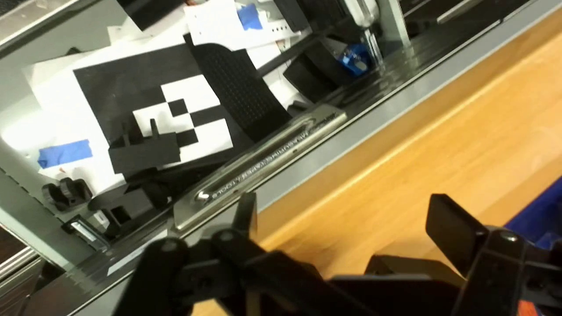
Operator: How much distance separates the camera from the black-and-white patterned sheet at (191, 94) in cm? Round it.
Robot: 41cm
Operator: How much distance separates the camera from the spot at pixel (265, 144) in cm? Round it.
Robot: 36cm
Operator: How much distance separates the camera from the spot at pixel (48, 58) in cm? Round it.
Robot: 35cm
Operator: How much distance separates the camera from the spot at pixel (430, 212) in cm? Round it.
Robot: 16cm
